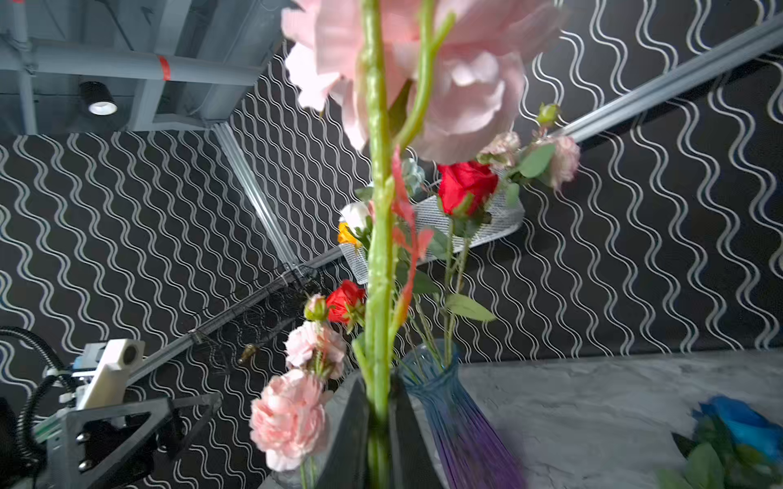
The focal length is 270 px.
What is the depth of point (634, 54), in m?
0.396
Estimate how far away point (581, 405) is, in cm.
46.9
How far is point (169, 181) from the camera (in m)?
0.801
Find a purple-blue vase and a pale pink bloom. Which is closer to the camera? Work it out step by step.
Purple-blue vase: pixel (479, 465), depth: about 37.7 cm
Pale pink bloom: pixel (289, 415), depth: about 23.7 cm
Depths: 23.7 < 37.7
Answer: pale pink bloom
